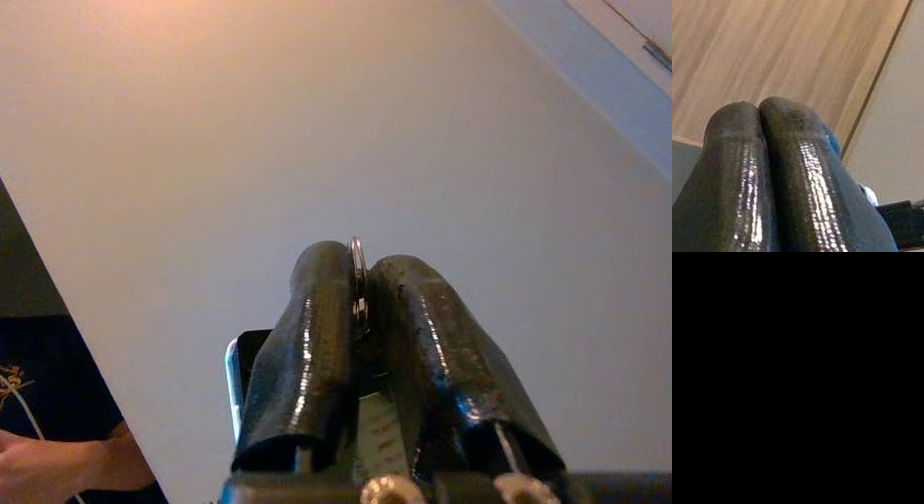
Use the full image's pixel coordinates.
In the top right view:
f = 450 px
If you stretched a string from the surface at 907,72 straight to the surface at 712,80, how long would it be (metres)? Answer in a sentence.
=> The vector from the surface at 907,72 to the surface at 712,80 has a length of 0.370 m.
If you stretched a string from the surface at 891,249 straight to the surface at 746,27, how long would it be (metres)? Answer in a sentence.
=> The vector from the surface at 891,249 to the surface at 746,27 has a length of 0.846 m.
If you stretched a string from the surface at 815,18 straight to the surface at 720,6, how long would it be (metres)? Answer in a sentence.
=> The vector from the surface at 815,18 to the surface at 720,6 has a length of 0.194 m.
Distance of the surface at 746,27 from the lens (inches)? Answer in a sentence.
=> The surface at 746,27 lies at roughly 34.6 in from the camera.
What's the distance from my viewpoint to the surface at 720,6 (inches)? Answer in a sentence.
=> The range from the camera to the surface at 720,6 is 34.7 in.
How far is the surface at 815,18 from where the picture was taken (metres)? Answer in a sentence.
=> From the viewpoint of this photo, the surface at 815,18 is 0.874 m away.
